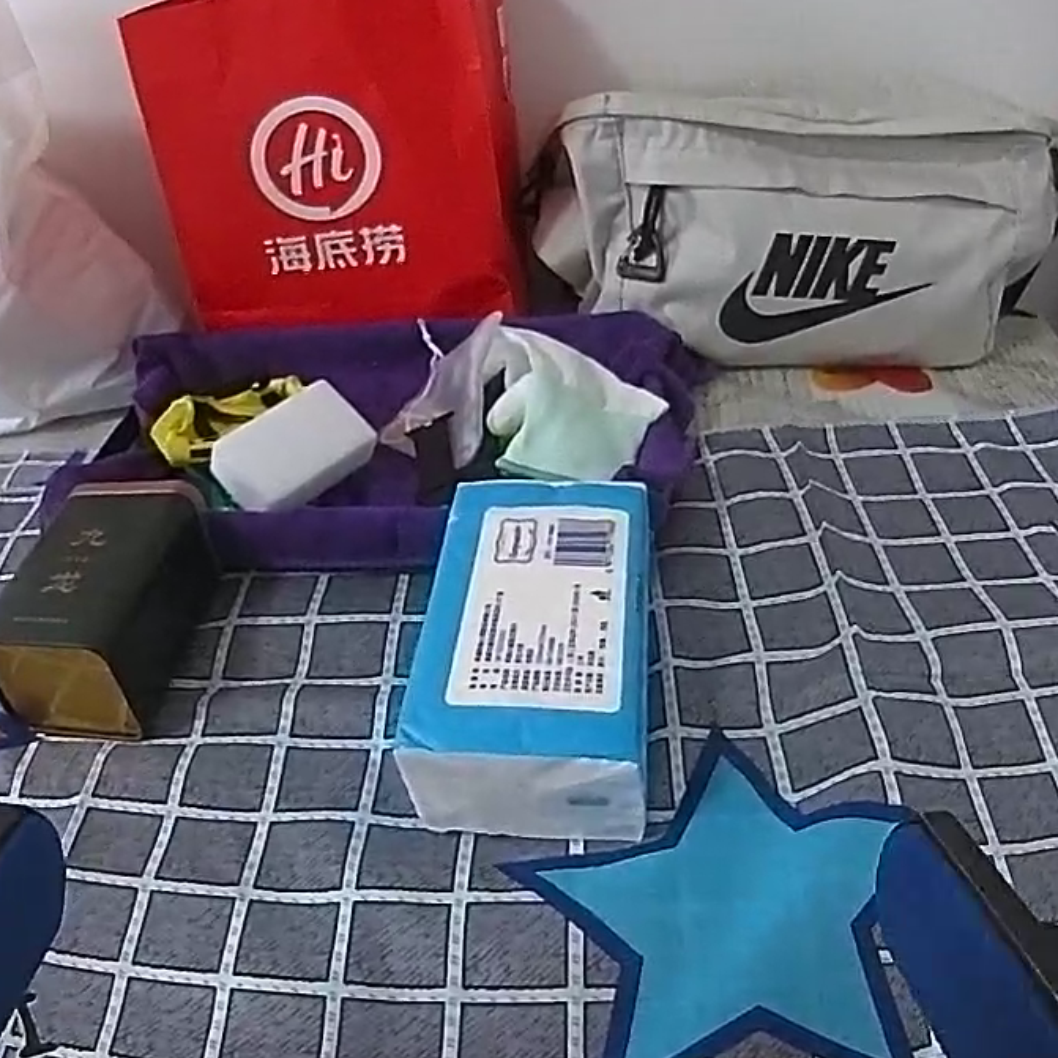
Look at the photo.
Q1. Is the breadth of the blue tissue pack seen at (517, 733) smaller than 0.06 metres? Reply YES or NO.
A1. NO.

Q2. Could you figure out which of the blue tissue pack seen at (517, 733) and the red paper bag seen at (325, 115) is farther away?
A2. red paper bag

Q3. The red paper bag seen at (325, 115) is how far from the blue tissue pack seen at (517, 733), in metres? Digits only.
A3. 0.412

